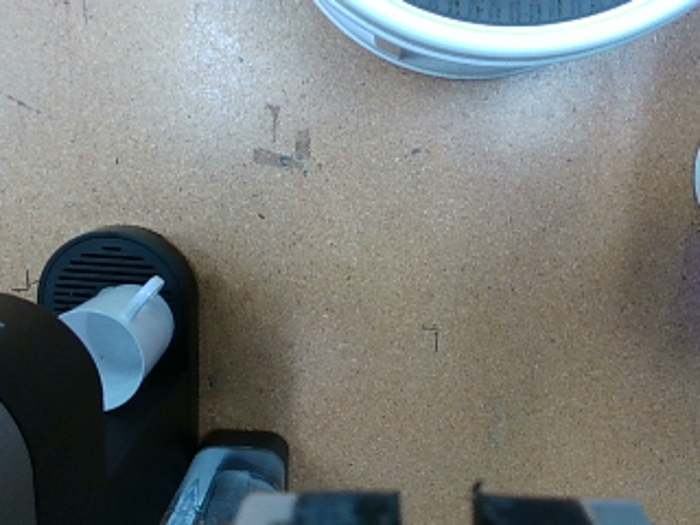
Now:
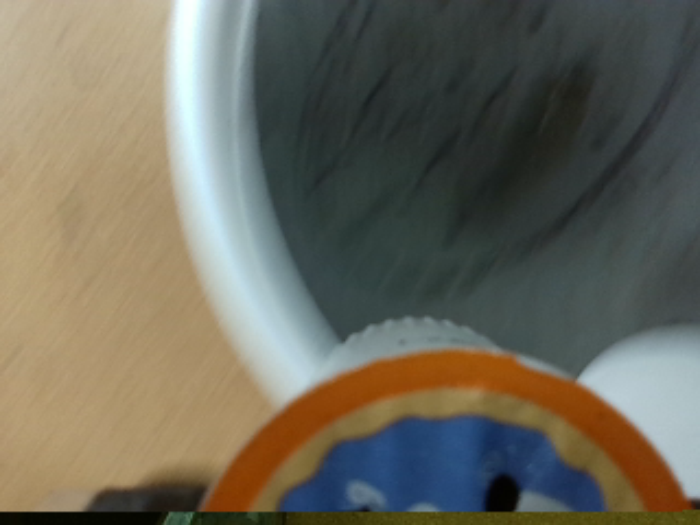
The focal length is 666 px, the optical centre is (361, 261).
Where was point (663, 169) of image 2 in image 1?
out of view
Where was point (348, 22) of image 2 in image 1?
out of view
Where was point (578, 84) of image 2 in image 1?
out of view
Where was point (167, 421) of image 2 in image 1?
[118, 165]
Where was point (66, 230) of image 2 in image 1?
out of view
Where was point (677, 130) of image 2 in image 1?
out of view
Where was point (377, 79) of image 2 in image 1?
out of view
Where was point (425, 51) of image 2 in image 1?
out of view
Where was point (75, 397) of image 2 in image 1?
[42, 138]
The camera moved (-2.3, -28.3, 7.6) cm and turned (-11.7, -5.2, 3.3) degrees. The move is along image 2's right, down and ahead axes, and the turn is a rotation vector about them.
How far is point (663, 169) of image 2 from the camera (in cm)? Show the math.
Match in image 1: out of view, so can't triangulate
Estimated depth ≈ 17.1 cm
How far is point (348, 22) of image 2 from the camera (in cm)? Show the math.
Match in image 1: out of view, so can't triangulate
Estimated depth ≈ 16.1 cm
